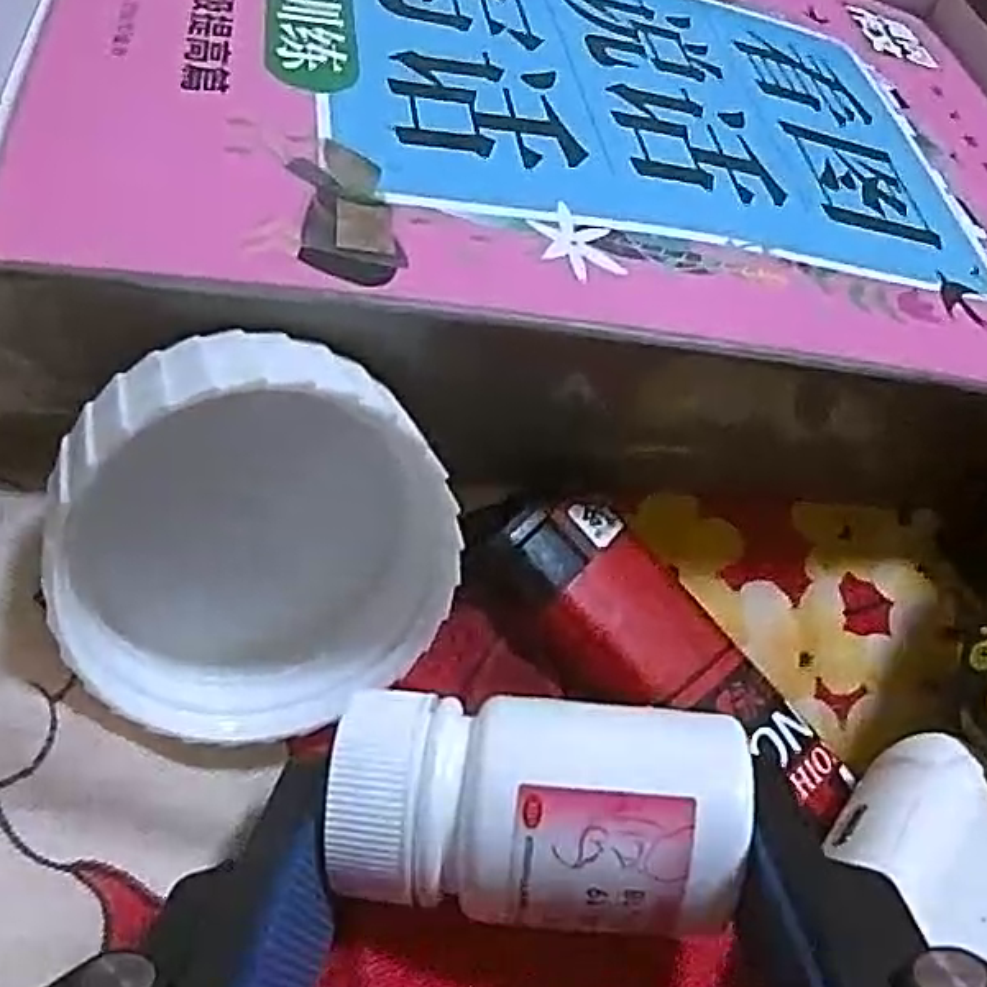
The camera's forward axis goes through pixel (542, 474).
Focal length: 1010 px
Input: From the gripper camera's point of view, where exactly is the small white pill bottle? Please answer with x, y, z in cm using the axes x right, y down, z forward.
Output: (0.2, 3.0, 10.2)
